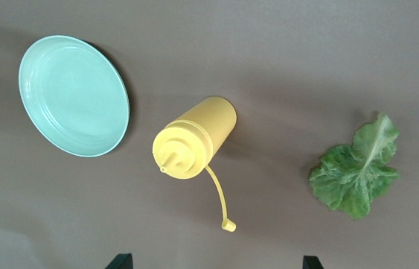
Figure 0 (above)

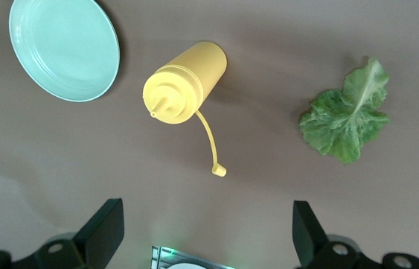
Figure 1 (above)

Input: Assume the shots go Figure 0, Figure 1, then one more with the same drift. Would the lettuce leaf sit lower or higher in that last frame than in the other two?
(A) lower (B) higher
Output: B
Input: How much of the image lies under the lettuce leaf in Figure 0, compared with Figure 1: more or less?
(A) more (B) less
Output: B
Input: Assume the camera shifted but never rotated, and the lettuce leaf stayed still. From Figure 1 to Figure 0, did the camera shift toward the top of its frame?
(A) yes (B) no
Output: A
